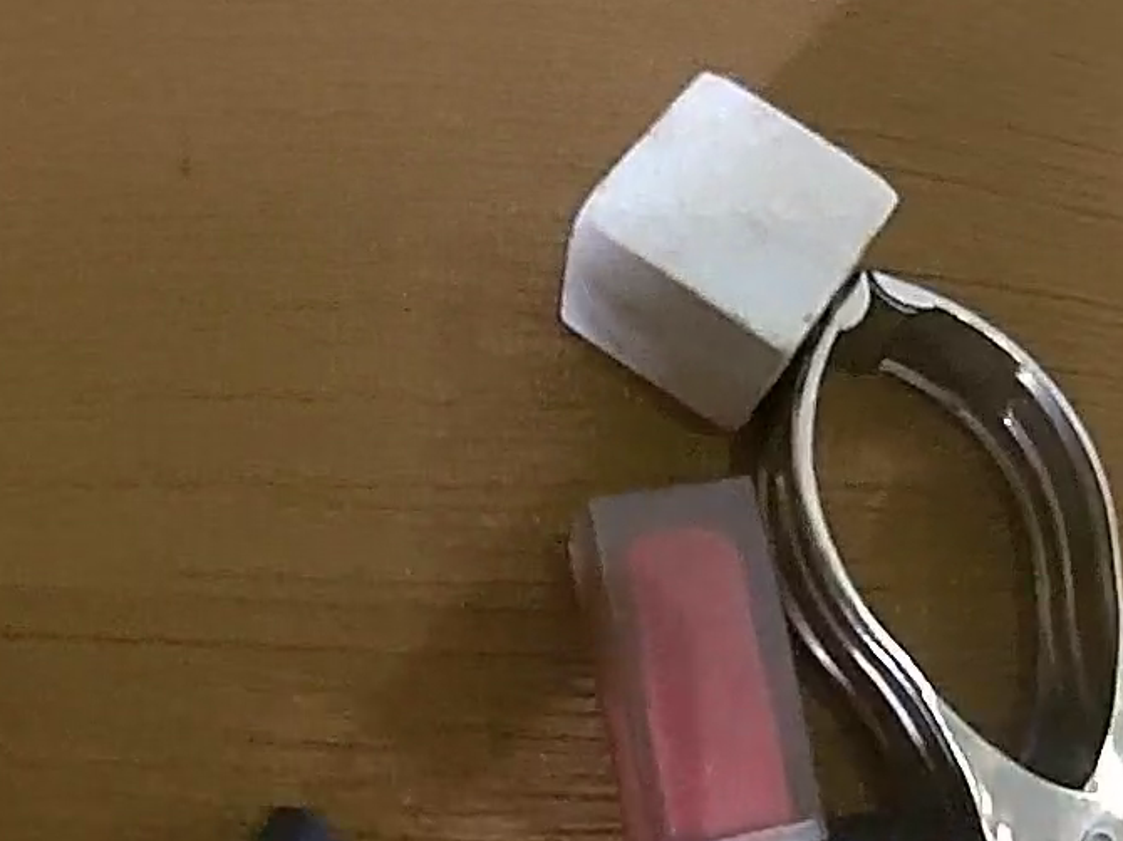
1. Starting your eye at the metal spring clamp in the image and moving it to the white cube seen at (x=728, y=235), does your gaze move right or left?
Left
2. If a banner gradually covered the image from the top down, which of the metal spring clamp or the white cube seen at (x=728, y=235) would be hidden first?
The white cube
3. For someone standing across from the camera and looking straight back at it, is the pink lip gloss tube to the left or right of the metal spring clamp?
Right
